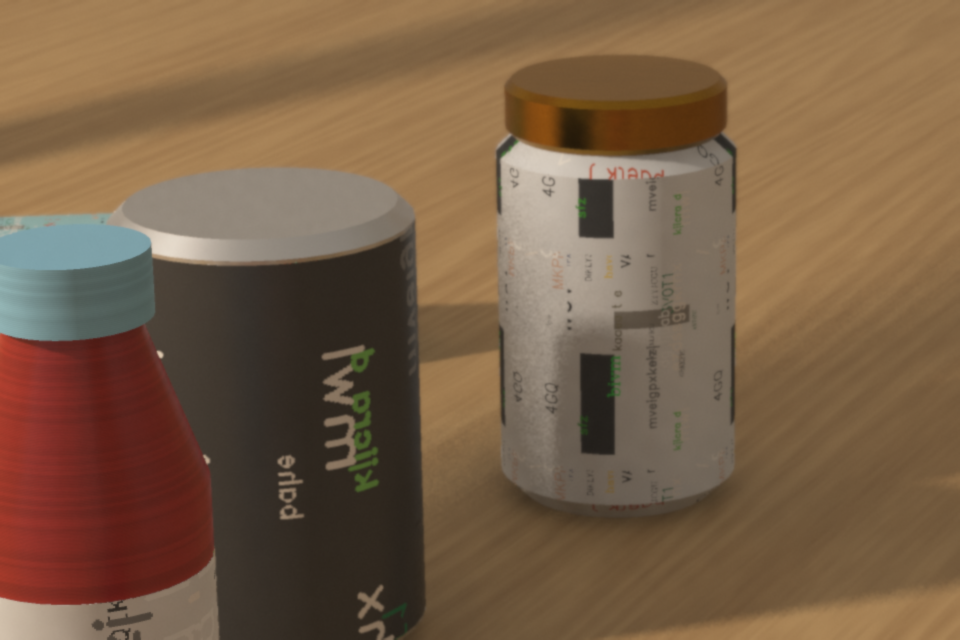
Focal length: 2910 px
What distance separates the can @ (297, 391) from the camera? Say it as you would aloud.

Six hundred seventy-four millimetres

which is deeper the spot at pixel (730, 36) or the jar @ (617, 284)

The spot at pixel (730, 36)

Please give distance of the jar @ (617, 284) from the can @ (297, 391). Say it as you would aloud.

One hundred twenty-seven millimetres

